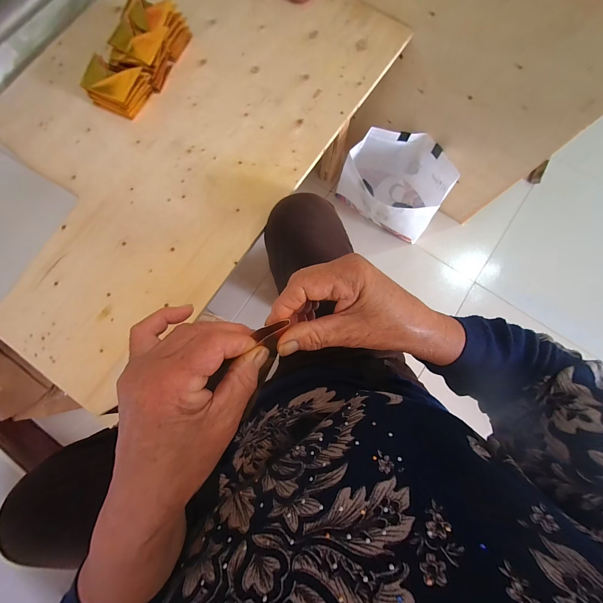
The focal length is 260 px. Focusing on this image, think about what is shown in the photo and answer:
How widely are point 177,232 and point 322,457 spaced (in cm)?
45.3

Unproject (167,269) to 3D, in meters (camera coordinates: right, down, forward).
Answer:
(-0.247, -0.059, 0.473)

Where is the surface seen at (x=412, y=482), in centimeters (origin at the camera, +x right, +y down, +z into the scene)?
(8.1, 13.1, 18.7)

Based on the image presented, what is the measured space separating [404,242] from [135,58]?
2.858 feet

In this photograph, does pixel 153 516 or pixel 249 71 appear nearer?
pixel 153 516

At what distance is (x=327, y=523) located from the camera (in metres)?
0.182

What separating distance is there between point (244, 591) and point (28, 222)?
0.767 metres

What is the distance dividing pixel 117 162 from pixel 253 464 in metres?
0.607

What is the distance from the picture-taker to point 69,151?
1.726ft

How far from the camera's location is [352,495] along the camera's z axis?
7.46 inches

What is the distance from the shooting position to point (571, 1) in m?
0.443

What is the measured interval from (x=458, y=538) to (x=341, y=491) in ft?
0.247

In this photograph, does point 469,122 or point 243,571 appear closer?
point 243,571

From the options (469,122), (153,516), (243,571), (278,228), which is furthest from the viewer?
(469,122)

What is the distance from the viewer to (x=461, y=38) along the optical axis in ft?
1.842

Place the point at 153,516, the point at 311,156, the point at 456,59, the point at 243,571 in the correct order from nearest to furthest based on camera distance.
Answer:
the point at 153,516 < the point at 243,571 < the point at 311,156 < the point at 456,59

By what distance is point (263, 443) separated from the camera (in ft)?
0.916

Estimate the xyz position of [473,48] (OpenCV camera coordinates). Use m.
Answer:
(0.376, -0.553, 0.562)

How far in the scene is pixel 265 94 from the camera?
542 millimetres

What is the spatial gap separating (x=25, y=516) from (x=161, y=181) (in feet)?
1.893

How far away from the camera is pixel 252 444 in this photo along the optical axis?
28.8 centimetres

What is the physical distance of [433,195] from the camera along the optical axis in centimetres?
85.4

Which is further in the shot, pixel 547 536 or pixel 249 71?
pixel 249 71
